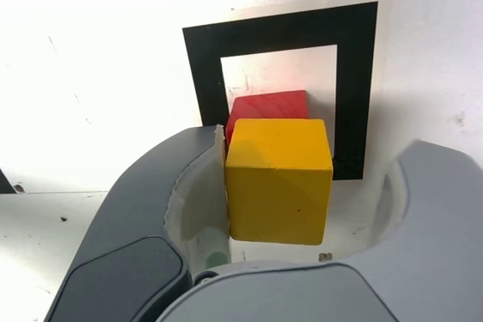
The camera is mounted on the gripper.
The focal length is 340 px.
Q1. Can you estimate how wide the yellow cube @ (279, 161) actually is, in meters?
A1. 0.037 meters.

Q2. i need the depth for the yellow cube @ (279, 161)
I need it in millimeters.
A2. 121 millimeters.

